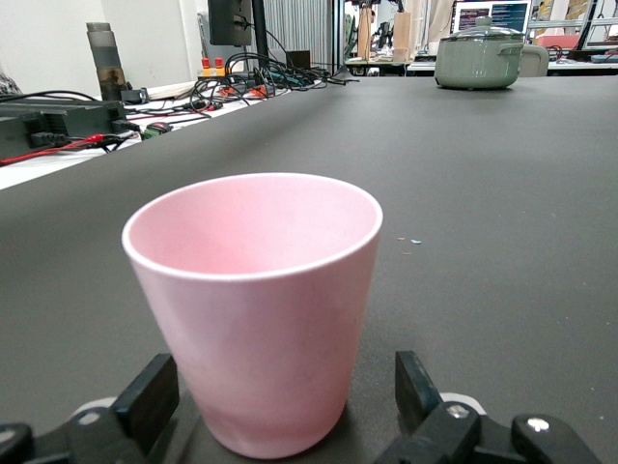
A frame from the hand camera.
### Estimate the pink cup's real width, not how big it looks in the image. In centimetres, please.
Roughly 6.3 cm.

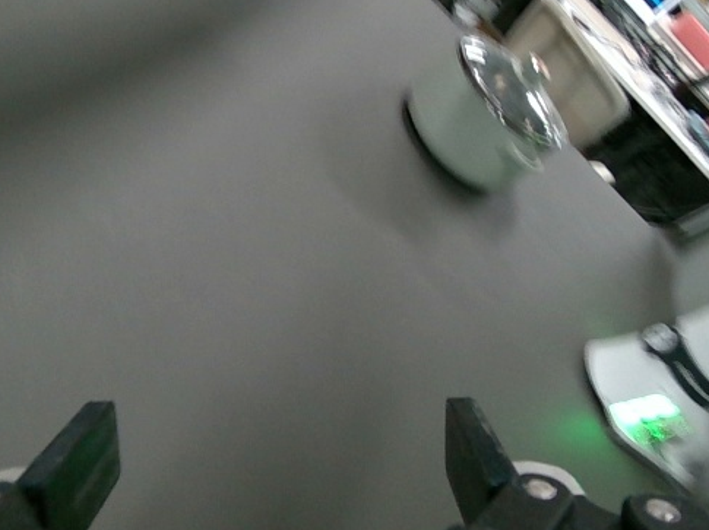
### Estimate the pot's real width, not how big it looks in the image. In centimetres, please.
Roughly 21.4 cm.

